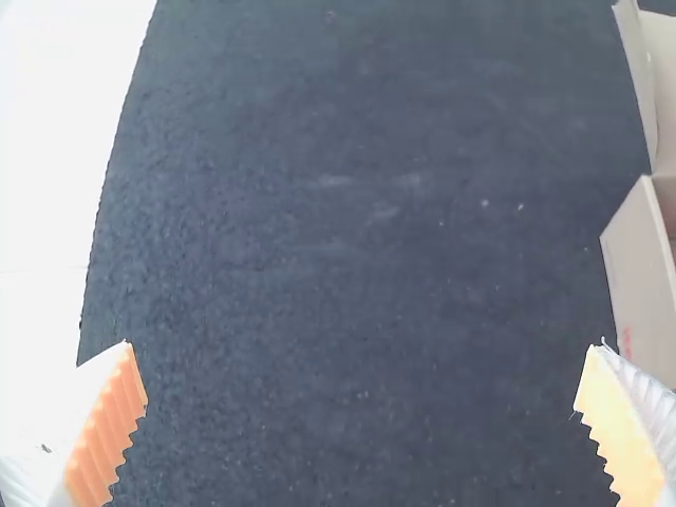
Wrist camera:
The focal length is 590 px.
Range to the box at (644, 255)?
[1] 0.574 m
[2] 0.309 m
2

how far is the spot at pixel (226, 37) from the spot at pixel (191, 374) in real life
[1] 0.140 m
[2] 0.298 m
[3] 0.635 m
2

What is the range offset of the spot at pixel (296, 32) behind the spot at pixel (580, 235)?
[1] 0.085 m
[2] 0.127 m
1

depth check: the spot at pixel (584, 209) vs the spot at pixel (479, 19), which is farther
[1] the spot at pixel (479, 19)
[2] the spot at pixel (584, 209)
1

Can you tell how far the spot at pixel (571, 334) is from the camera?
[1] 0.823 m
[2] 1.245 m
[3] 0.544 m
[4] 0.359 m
4

